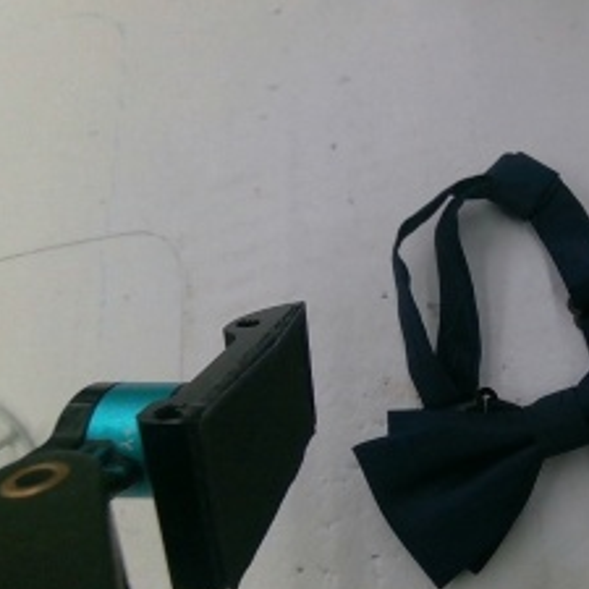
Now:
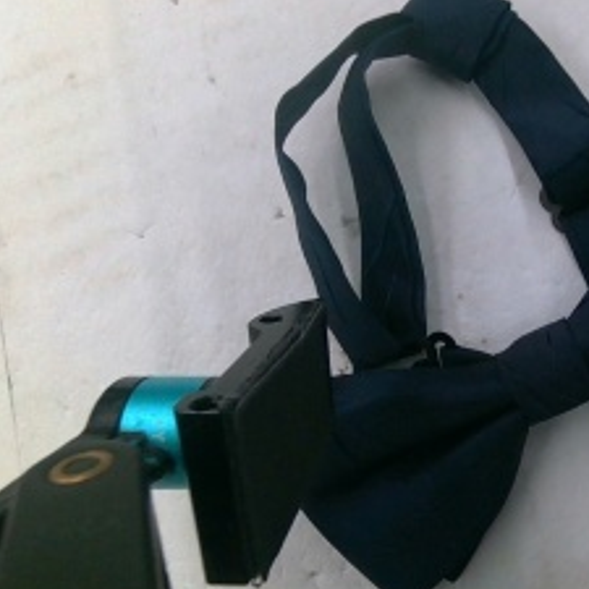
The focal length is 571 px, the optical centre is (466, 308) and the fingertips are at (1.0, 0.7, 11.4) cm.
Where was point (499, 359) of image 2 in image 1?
[526, 409]
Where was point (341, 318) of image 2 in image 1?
[420, 371]
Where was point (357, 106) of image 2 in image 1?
[449, 228]
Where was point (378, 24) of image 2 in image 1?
[469, 181]
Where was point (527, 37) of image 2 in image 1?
[567, 196]
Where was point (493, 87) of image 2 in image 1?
[542, 226]
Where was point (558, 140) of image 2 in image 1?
[582, 266]
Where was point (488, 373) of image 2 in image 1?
[516, 417]
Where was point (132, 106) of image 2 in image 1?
[294, 213]
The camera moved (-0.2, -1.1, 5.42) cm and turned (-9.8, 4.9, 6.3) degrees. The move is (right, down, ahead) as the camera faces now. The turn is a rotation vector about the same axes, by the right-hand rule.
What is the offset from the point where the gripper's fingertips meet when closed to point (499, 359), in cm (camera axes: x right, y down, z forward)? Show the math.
Match in image 1: (526, 409)
Lens distortion: small
Without the rotation = (526, 409) rotated by (9.8, -4.9, -6.3) degrees = (482, 306)
Parallax in y = 306 − 359 = -53 px
Pixels from centre = 306 − 308 = -2 px
Depth = (focal length × move down − pixels from centre × move ahead) / parallax = (571 × (-1.1) − (-2) × 5.42) / (-53) = (-628.1 − (-10.84)) / (-53) = -617.26 / (-53) = 11.6 cm
Right of the camera = (x − centre x) × depth / focal length = (499 − 466) × 11.6 / 571 = 0.7 cm
Down from the camera = (y − centre y) × depth / focal length = (359 − 308) × 11.6 / 571 = 1.0 cm
From the fingertips = (right, down, depth) − fingertips = (0.7, 1.0, 11.6) − (1.0, 0.7, 11.4) = (-0.3, 0.3, 0.2) cm
Between the fingers? yes
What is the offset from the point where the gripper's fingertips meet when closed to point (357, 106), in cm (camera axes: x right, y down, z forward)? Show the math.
Match in image 1: (449, 228)
Lens distortion: small
Without the rotation = (449, 228) rotated by (9.8, -4.9, -6.3) degrees = (384, 129)
Parallax in x = 384 − 357 = 27 px
Pixels from centre = 384 − 466 = -82 px
Depth = (focal length × move right − pixels from centre × move ahead) / parallax = (571 × (-0.2) − (-82) × 5.42) / 27 = (-114.2 − (-444.44)) / 27 = 330.24 / 27 = 12.2 cm
Right of the camera = (x − centre x) × depth / focal length = (357 − 466) × 12.2 / 571 = -2.3 cm
Down from the camera = (y − centre y) × depth / focal length = (106 − 308) × 12.2 / 571 = -4.3 cm
From the fingertips = (right, down, depth) − fingertips = (-2.3, -4.3, 12.2) − (1.0, 0.7, 11.4) = (-3.3, -5.0, 0.8) cm
Between the fingers? no
